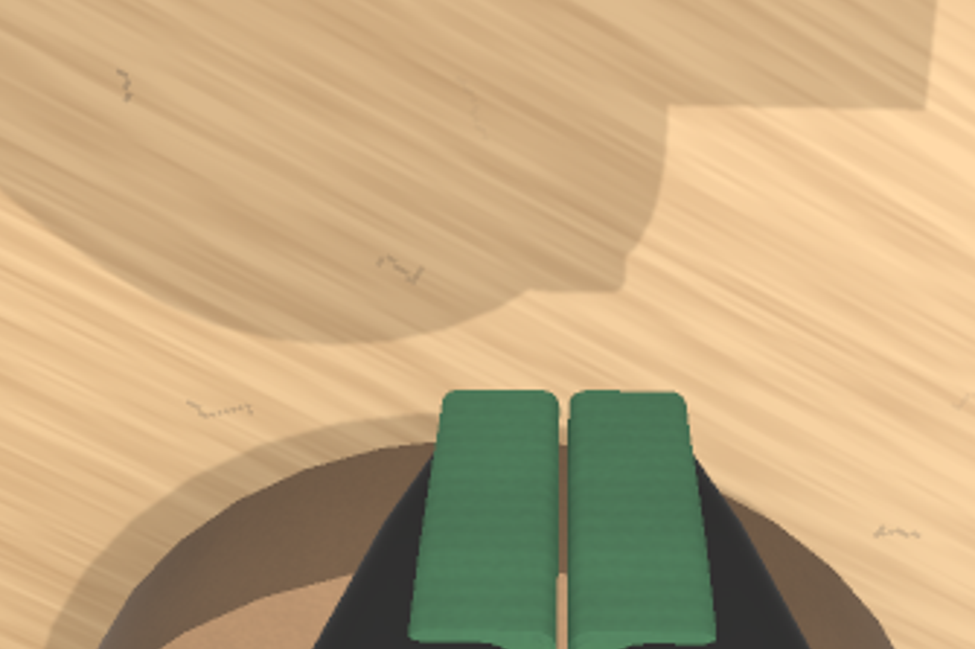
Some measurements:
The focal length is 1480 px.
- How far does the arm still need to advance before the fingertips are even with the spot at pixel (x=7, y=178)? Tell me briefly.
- Approx. 3.3 cm.
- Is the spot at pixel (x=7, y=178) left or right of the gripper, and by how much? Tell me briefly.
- Approximately 6.2 cm to the left.
